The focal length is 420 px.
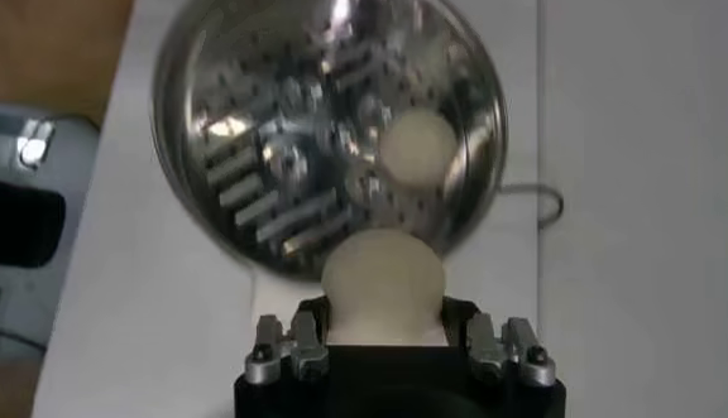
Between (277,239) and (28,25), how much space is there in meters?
1.34

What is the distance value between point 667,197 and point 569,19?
1.096 feet

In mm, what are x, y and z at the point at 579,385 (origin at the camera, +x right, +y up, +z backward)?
(297, -244, -564)

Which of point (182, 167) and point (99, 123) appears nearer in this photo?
point (182, 167)

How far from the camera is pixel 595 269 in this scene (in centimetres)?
60.6

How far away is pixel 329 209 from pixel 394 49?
7.13 inches

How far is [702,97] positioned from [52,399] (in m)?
1.05

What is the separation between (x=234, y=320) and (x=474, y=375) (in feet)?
1.31

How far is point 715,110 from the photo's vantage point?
72.0 cm

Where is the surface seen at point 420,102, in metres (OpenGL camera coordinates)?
(0.058, 0.109, -0.426)

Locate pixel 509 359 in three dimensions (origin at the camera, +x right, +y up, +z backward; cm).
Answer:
(5.7, -5.8, -15.9)

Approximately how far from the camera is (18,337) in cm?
86.0

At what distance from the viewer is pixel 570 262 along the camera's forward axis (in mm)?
598

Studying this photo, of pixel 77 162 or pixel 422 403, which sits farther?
pixel 77 162

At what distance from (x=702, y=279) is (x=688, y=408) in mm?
195

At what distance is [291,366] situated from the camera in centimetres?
15.1

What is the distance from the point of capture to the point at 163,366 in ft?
1.52

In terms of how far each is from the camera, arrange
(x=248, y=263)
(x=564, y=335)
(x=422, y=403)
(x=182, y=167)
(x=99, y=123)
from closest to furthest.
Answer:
(x=422, y=403)
(x=248, y=263)
(x=182, y=167)
(x=564, y=335)
(x=99, y=123)

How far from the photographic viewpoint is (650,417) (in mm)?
578

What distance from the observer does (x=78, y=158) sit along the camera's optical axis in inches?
37.32

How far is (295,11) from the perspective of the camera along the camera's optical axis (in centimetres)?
41.5

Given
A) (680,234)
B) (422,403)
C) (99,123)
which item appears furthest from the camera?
(99,123)

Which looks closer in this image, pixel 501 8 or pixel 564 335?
pixel 564 335
